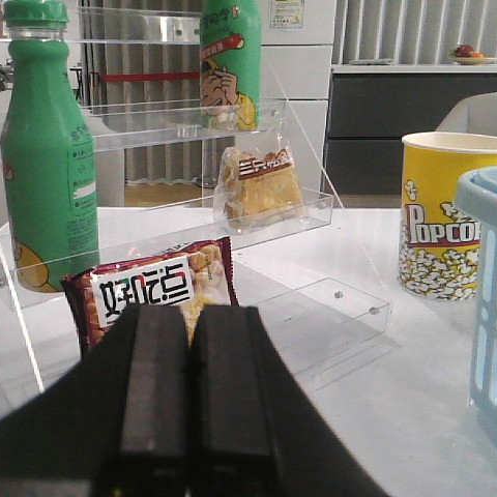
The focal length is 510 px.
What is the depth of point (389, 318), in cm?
55.0
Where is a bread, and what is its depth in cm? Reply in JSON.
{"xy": [259, 191], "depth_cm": 49.5}
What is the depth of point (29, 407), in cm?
7.4
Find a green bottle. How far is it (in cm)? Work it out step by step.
Location: (48, 155)
Edges: (0, 147), (94, 143)
Apparent size = sqrt((94 - 0)^2 + (147 - 143)^2) = 94 px
Actual size: about 6.5 cm
Depth = focal length * actual size / apparent size = 510 * 6.5 / 94 = 35.3 cm
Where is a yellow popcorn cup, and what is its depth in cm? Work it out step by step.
Location: (445, 217)
Edges: (449, 300), (463, 133)
Apparent size = sqrt((463 - 449)^2 + (300 - 133)^2) = 168 px
Actual size: about 19.7 cm
Depth = focal length * actual size / apparent size = 510 * 19.7 / 168 = 59.8 cm
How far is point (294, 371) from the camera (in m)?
0.460
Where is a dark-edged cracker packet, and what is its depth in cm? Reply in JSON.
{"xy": [155, 295], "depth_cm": 37.5}
